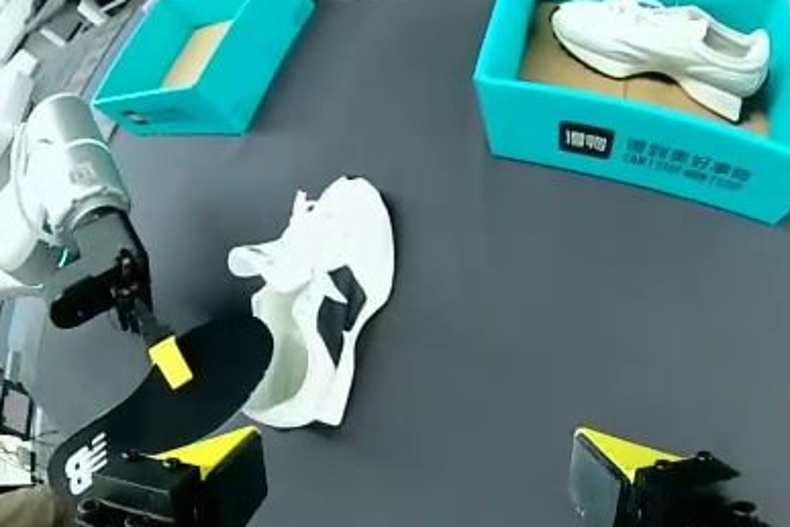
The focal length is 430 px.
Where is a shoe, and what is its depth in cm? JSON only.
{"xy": [327, 272], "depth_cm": 42.7}
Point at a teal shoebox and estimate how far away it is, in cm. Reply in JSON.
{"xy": [554, 113], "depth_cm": 37.6}
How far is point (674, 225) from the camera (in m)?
0.419
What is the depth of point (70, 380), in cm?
63.1
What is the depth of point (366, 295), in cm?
46.4
